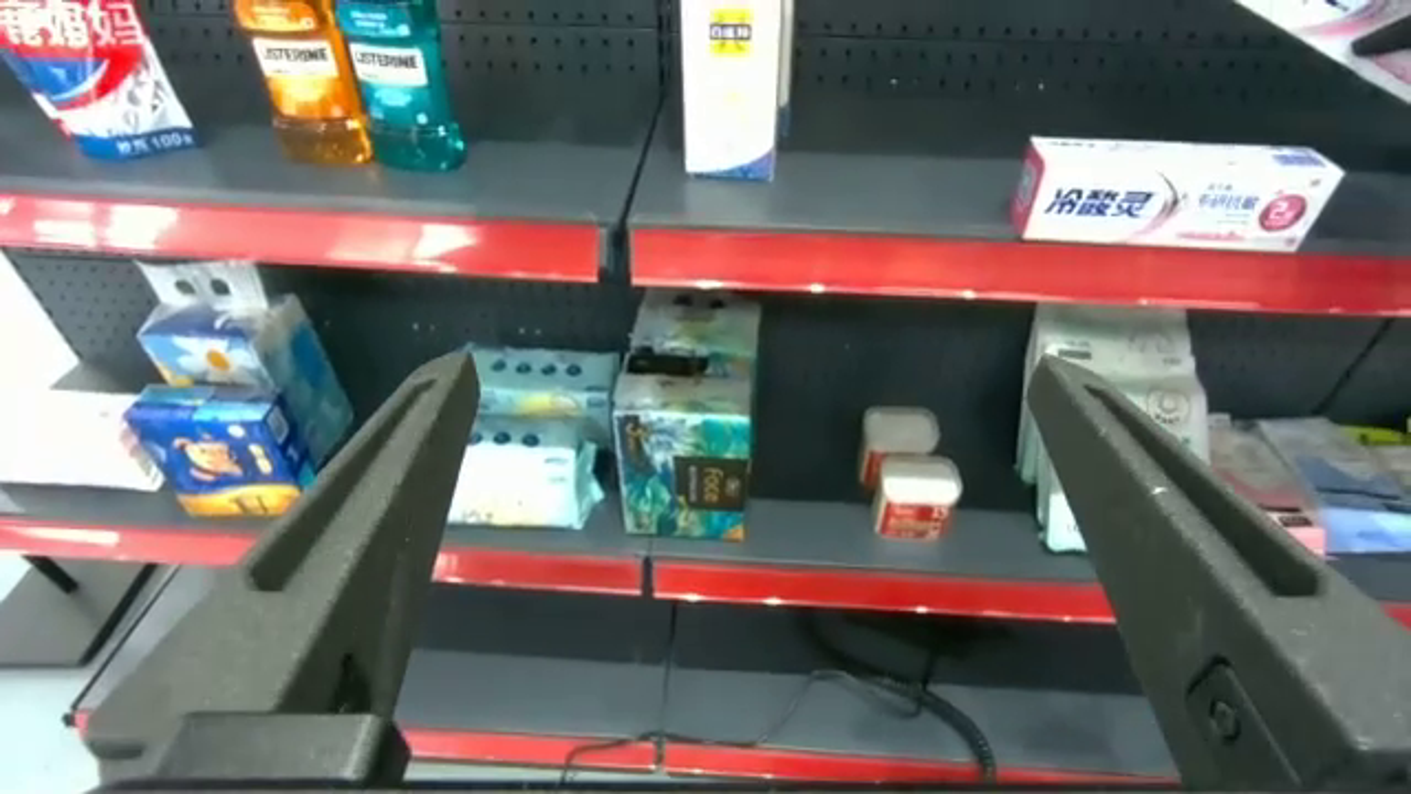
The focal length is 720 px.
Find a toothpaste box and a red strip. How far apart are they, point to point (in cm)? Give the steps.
Toothpaste box: pixel (1110, 190), depth: about 48.3 cm
Red strip: pixel (790, 261), depth: about 51.3 cm
Difference in the image plane: about 21.6 cm
Depth difference = 51.3 - 48.3 = 3.0 cm
Straight-line distance = sqrt(difference in the image plane^2 + depth difference^2) = sqrt(21.6^2 + 3.0^2) = 21.8 cm
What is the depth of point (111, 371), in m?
0.964
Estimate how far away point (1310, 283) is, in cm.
50.4
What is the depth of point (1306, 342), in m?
0.890
